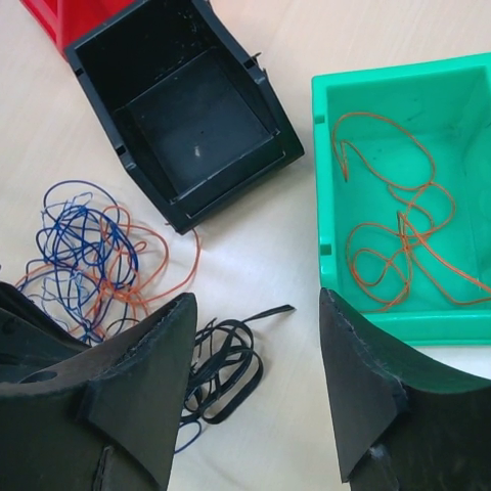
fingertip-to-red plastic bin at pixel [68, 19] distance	14 in
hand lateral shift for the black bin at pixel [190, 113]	Left: 3 in
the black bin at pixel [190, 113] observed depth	15 in
